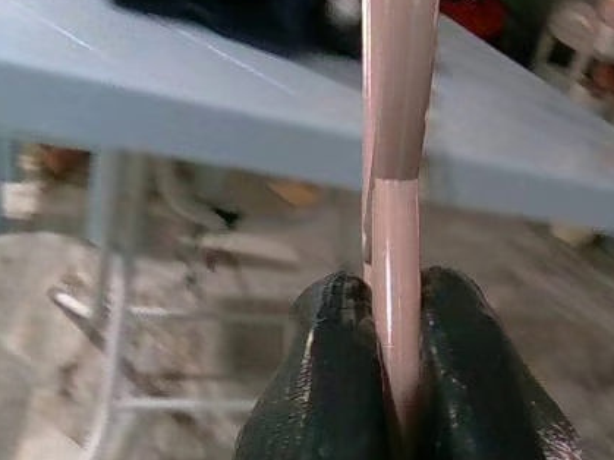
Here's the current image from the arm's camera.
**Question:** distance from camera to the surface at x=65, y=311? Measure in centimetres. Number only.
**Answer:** 121.3

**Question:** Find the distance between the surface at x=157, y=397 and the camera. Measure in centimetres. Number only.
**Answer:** 109.4

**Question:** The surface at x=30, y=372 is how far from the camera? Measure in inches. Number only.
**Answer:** 41.9

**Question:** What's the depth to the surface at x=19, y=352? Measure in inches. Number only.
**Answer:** 43.3

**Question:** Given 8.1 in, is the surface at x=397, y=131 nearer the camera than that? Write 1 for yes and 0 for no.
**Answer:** 1

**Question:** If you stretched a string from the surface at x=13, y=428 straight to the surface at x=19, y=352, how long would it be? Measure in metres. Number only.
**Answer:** 0.173

